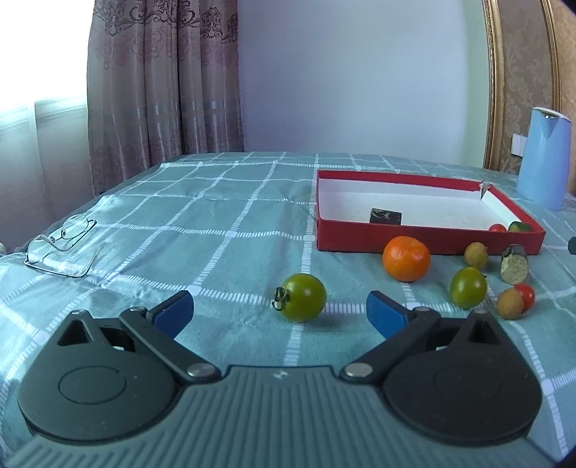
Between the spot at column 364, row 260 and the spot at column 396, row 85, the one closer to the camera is the spot at column 364, row 260.
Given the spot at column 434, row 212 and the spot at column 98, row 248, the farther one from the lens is the spot at column 434, row 212.
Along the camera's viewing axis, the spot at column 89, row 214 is 14.3 inches out.
